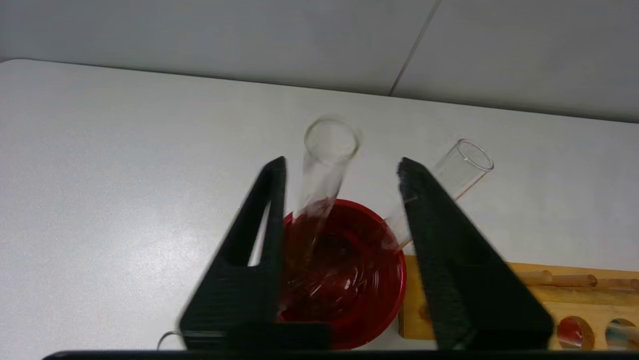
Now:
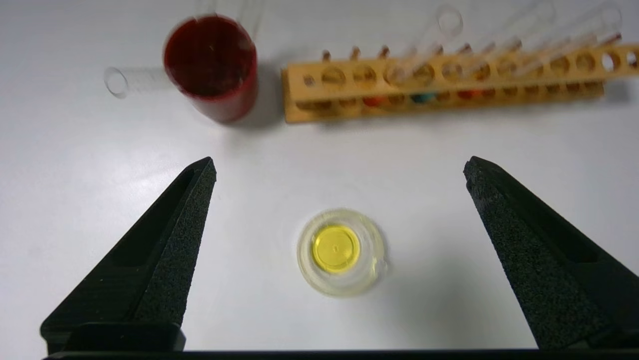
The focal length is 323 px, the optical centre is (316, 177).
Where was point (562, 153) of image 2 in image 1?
out of view
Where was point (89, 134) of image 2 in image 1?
[119, 305]
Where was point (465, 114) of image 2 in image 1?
out of view
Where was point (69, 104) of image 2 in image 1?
[106, 255]
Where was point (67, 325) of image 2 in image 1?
on the gripper
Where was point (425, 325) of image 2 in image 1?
out of view
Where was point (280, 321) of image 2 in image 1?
out of view
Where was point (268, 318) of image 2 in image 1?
out of view
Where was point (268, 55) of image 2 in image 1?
hidden
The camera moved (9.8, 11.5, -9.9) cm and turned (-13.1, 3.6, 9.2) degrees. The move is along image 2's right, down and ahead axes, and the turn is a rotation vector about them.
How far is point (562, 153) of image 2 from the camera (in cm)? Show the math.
Same point in image 1: out of view, so can't triangulate
Depth ≈ 41.3 cm
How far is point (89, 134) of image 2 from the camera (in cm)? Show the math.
Same point in image 1: (119, 305)
Lens distortion: small
With the camera's turn undone = (119, 305) rotated by (13.1, -3.6, -9.2) degrees = (122, 258)
Parallax in y = 258 − 134 = 124 px
Pixels from centre = 258 − 177 = 81 px
Depth = (focal length × move down − pixels from centre × move ahead) ÷ parallax = (323 × 11.5 − 81 × (-9.9)) ÷ 124 = (3714.5 − (-801.9)) ÷ 124 = 4516.4 ÷ 124 = 36.4 cm
